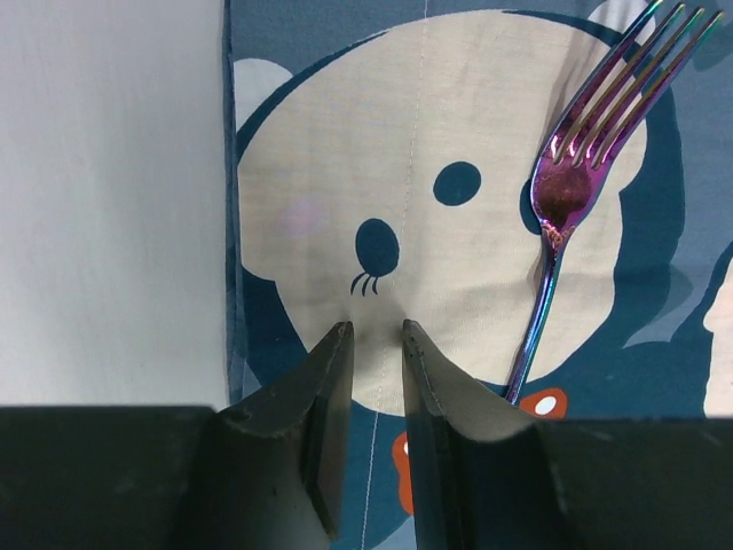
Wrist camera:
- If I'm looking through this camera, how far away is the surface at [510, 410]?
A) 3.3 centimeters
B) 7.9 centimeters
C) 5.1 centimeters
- B
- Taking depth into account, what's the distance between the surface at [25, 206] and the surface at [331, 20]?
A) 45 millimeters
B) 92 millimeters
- B
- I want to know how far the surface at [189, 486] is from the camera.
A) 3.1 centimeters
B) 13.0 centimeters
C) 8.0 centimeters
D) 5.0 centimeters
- A
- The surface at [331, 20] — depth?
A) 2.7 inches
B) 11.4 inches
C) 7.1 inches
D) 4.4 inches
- D
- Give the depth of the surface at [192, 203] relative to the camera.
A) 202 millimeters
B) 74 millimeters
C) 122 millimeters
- C
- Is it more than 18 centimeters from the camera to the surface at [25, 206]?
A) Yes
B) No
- B
